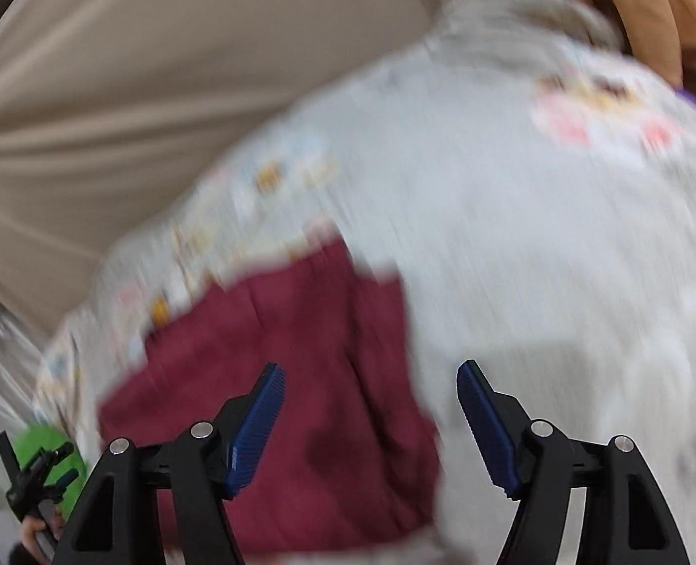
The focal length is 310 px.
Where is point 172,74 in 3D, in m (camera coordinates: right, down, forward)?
(-0.308, -0.353, 0.364)

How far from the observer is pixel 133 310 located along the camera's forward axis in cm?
56.1

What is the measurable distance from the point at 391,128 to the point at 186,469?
1.343 ft

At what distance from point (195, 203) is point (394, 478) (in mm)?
627

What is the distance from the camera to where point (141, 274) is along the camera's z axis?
59.8 centimetres

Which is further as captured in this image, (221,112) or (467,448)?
(221,112)

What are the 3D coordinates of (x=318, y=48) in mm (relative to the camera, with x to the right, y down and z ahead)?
(-61, -415, 423)

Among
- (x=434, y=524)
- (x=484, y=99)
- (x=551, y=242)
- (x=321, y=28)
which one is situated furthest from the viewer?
(x=321, y=28)

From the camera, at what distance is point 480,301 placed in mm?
209

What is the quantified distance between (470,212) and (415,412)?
178mm

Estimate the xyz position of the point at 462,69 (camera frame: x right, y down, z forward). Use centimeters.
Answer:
(16.1, -31.5, 34.4)

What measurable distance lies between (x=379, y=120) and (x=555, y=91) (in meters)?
0.248

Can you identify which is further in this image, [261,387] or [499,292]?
[499,292]

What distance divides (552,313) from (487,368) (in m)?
0.059

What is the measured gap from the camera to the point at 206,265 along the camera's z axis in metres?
0.453

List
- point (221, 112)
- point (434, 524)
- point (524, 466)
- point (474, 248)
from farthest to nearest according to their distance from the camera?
point (221, 112) → point (474, 248) → point (434, 524) → point (524, 466)

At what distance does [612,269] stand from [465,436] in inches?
6.29

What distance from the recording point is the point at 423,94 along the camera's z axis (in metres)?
0.364

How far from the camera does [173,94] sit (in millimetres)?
398

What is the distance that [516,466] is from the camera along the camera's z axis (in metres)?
0.056

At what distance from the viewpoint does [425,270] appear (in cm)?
25.1

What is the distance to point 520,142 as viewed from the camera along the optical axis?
25.9 centimetres

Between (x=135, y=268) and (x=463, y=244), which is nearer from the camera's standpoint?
(x=463, y=244)
